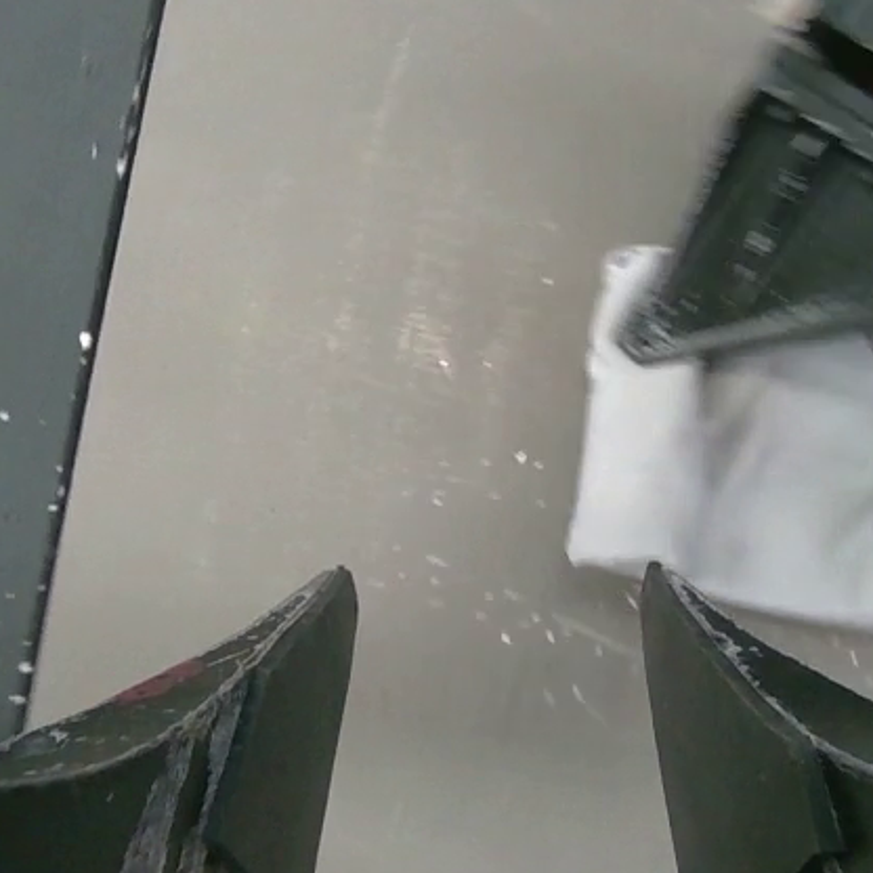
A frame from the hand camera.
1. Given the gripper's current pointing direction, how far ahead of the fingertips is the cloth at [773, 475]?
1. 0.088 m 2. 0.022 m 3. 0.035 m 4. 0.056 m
1
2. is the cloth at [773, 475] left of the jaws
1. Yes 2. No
2
